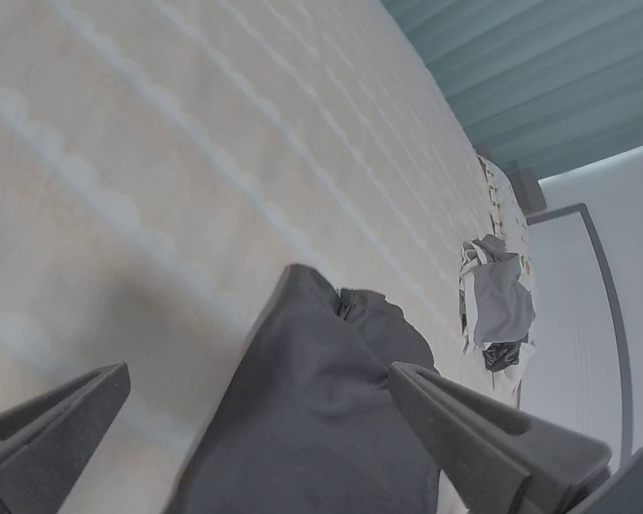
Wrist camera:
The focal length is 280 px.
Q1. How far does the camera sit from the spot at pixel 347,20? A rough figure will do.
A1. 446 millimetres.

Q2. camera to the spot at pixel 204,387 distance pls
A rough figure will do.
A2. 143 millimetres.

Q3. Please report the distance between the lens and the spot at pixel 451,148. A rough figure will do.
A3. 784 millimetres.

